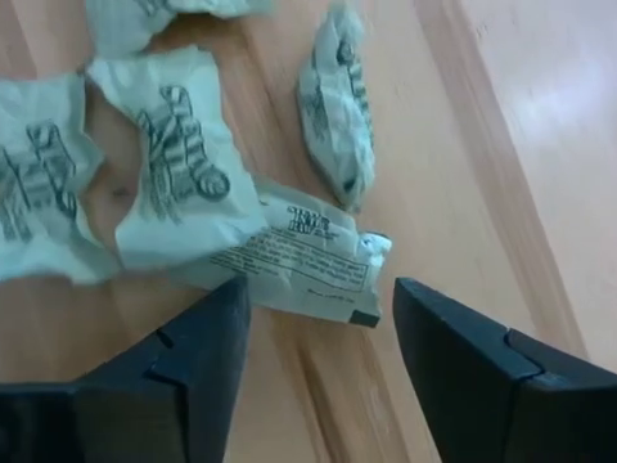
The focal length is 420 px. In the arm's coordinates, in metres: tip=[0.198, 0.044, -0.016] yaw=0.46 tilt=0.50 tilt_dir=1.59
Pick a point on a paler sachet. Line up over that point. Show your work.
Paler sachet: at (307, 263)
Going straight down, the gripper lands at: (330, 300)
Error right in the image: about -0.008 m
Error up in the image: about 0.009 m
Image right, in the arm's axes = (cos(yaw), sin(yaw)) = (cos(0.46), sin(0.46)) = (0.896, 0.444)
Image up, in the arm's axes = (-sin(yaw), cos(yaw)) = (-0.444, 0.896)
Move = error right * image right + error up * image up = -0.008 * (0.896, 0.444) + 0.009 * (-0.444, 0.896) = (-0.011, 0.005) m
Target = tip + move = (0.198, 0.044) + (-0.011, 0.005) = (0.187, 0.049) m
Distance to move = sqrt((-0.011)^2 + 0.005^2) = 0.012 m
Lined up to begin with (within 0.02 m)? 0.012 < 0.02, so yes
